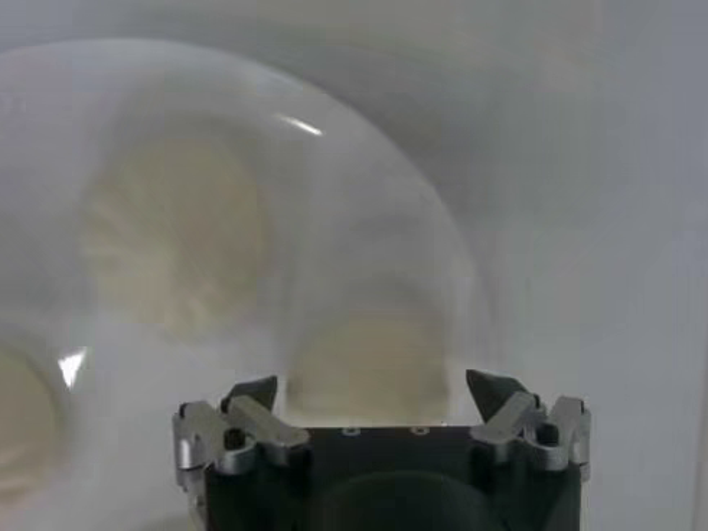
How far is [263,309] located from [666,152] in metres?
0.264

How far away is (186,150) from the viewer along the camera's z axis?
0.210m

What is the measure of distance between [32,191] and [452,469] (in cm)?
19.4

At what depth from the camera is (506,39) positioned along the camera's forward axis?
262 millimetres

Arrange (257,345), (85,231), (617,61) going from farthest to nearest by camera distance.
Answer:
(617,61) → (257,345) → (85,231)

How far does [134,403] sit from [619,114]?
0.308 meters

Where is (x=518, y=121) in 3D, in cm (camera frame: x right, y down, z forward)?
(9.2, -8.0, 26.6)

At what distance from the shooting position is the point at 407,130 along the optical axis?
248 mm

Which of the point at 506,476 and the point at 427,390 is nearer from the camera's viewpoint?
the point at 506,476

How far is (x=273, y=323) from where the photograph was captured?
22.9 cm

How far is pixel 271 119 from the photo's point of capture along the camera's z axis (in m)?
0.212

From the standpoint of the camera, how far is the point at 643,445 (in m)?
0.301

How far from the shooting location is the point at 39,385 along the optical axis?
201mm

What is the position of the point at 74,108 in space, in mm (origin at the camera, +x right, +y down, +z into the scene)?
(-113, -63, 190)

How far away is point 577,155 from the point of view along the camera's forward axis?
277 mm

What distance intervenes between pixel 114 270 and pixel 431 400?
0.163 m

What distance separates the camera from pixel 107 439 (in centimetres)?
21.0

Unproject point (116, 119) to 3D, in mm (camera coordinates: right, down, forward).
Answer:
(-99, -61, 197)

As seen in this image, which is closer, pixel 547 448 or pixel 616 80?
pixel 547 448

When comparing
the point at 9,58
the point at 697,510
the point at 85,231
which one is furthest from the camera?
the point at 697,510

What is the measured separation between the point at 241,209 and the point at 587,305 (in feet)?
0.683

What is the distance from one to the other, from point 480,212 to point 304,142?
0.106 metres
